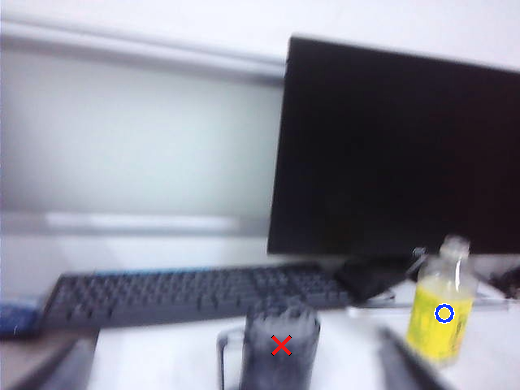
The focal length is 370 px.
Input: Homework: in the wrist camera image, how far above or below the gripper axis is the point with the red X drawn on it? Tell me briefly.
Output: A correction of 207 millimetres down.
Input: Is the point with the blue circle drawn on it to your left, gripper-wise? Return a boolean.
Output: false
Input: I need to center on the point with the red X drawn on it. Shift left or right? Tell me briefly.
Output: Confirmed: right.
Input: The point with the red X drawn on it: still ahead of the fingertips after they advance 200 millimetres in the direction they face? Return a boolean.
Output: false
